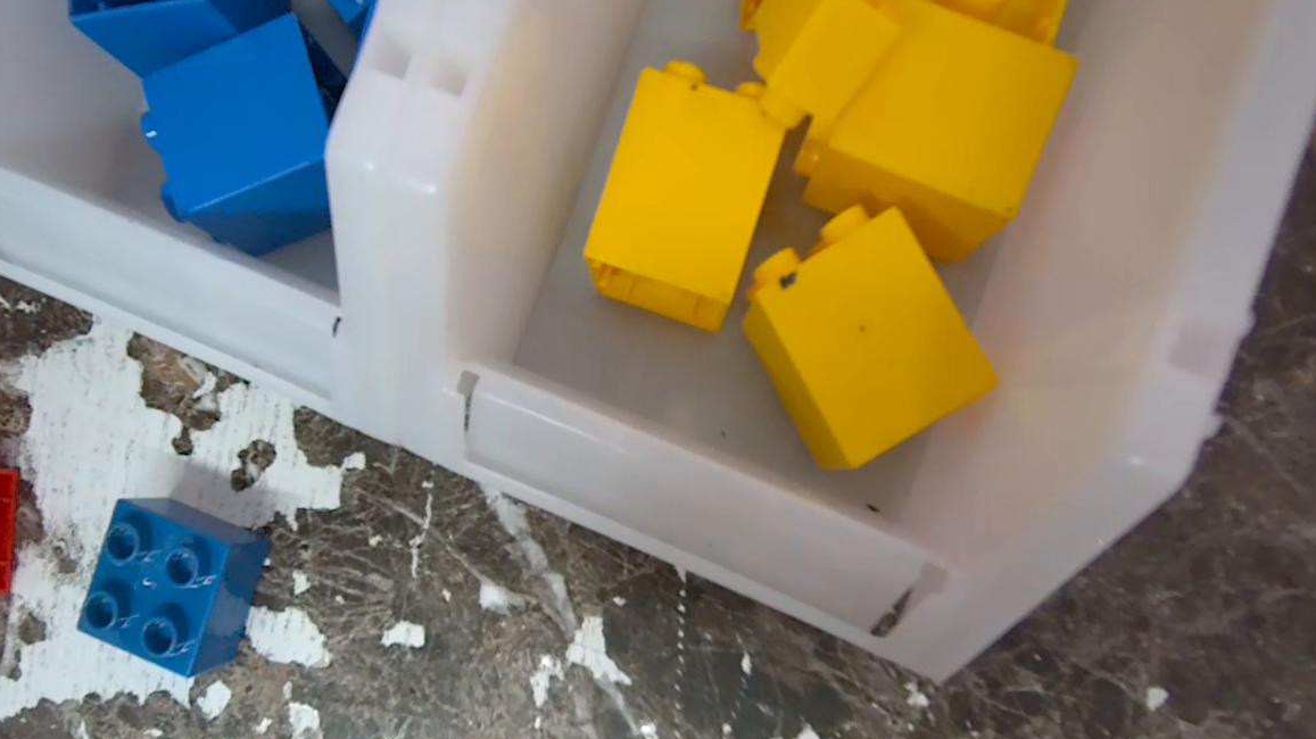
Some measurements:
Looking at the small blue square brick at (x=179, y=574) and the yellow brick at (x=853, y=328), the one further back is the small blue square brick.
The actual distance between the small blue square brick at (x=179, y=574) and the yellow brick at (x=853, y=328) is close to one hundred fifty-nine millimetres.
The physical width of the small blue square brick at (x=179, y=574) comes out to thirty-six millimetres.
